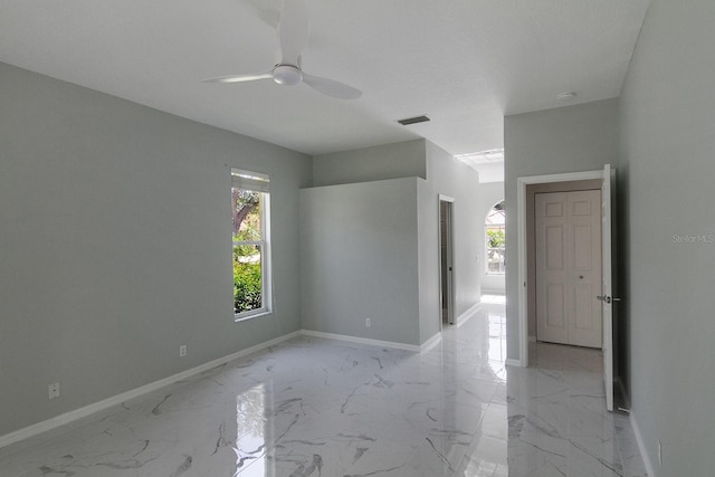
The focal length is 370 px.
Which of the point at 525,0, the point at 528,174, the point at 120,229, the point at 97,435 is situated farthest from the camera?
the point at 528,174

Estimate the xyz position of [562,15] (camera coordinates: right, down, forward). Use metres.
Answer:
(1.23, -1.34, 2.23)

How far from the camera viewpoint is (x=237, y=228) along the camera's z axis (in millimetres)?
4773

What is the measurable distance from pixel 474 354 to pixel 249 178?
360 cm

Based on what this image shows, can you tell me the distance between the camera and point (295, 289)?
218 inches

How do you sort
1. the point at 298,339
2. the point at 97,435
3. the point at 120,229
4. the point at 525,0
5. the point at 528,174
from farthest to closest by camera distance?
the point at 298,339, the point at 528,174, the point at 120,229, the point at 97,435, the point at 525,0

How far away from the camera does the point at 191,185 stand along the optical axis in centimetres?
405

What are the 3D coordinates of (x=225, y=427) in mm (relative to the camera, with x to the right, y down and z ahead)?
(-1029, 1468, 2893)

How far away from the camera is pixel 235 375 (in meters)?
3.98

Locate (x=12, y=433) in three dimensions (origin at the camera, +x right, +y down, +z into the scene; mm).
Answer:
(-2508, 1423, 2707)

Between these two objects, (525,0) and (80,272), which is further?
(80,272)

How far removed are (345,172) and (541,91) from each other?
114 inches

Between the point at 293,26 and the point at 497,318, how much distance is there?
5898mm

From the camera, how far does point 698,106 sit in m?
1.36

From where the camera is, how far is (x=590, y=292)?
4699 millimetres

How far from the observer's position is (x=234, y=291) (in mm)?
4594

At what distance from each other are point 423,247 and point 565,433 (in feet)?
8.68

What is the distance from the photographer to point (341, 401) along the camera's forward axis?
3322 millimetres

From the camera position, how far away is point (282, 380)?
383 centimetres

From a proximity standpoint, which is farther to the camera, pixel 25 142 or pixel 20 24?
pixel 25 142

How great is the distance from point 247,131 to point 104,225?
6.35 feet

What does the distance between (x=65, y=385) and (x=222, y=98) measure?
2770mm

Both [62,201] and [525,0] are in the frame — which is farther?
[62,201]
